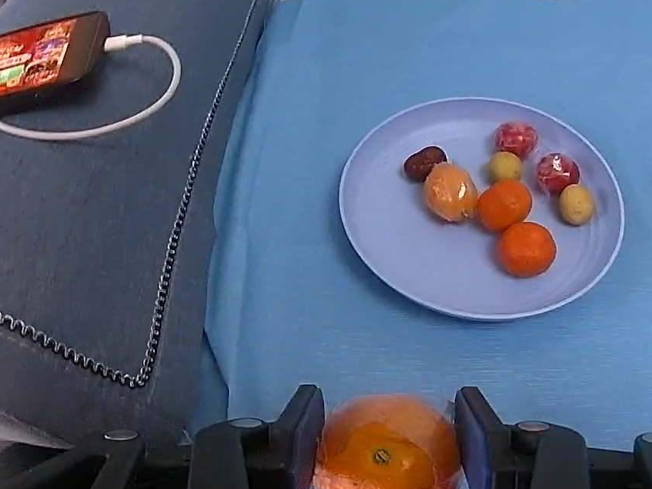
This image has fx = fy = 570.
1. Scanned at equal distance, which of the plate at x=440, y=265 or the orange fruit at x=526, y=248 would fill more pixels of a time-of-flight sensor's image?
The plate
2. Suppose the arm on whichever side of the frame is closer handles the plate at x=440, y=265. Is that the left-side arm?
No
